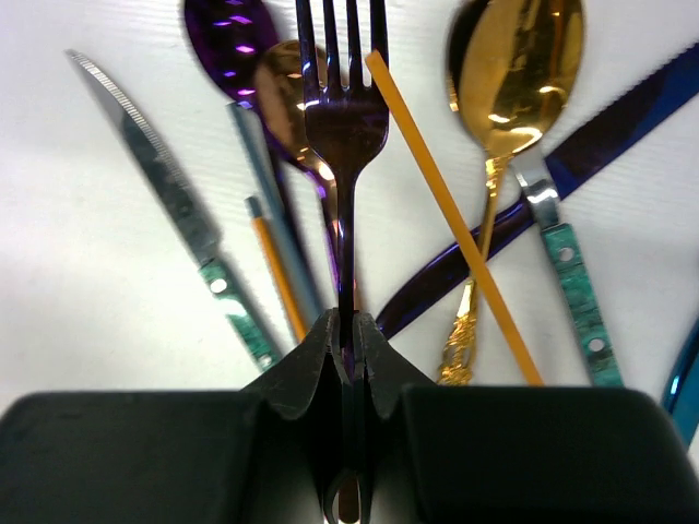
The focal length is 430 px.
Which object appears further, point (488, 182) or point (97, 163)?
point (97, 163)

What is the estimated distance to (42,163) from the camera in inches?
8.71

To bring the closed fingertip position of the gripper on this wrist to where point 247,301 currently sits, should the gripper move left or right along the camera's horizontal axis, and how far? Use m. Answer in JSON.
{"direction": "left", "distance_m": 0.051}

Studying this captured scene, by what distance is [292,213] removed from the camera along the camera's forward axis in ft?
0.674

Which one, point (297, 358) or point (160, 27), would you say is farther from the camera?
point (160, 27)

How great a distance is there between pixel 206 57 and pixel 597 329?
20.4 cm

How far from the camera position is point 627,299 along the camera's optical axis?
192 mm

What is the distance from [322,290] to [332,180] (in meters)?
0.055

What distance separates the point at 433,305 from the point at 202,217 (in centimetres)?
12.0

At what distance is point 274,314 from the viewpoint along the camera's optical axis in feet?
0.729

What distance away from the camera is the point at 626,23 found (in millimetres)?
164

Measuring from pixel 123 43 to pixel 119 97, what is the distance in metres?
0.025

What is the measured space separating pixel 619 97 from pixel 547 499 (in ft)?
0.626

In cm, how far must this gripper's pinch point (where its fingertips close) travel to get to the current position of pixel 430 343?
7.8

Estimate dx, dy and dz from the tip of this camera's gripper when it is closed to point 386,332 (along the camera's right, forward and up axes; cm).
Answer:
(2.0, 6.2, -1.5)

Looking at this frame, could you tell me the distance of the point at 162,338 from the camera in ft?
0.781

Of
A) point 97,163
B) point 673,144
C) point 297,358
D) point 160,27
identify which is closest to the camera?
point 297,358

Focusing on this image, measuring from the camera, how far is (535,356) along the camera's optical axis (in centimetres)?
20.5

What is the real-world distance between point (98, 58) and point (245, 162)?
8.5 centimetres

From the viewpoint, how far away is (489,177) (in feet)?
0.603

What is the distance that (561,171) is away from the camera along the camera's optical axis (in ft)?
0.593

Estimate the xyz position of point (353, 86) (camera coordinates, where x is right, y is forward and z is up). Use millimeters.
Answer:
(2, 116, 47)

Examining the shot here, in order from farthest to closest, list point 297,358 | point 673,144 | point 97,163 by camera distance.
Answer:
point 97,163, point 673,144, point 297,358

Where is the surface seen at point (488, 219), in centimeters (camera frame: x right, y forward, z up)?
(6.2, 18.7, 1.8)

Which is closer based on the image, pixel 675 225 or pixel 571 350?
pixel 675 225

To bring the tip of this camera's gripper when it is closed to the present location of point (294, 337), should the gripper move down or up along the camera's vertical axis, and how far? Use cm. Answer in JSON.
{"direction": "down", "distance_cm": 1.9}

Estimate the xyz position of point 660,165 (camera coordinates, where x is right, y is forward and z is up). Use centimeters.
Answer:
(13.0, 17.5, 3.9)
